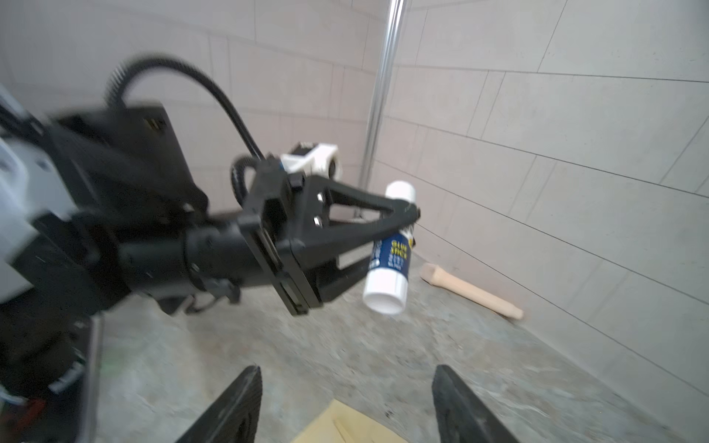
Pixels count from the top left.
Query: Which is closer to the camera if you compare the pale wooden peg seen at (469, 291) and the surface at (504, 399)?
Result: The surface at (504, 399).
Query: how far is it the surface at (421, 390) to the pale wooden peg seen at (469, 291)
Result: 29.6 cm.
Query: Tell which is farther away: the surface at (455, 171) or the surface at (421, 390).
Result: The surface at (455, 171).
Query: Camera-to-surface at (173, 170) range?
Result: 16.6 cm.
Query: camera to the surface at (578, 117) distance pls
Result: 45.7 cm.
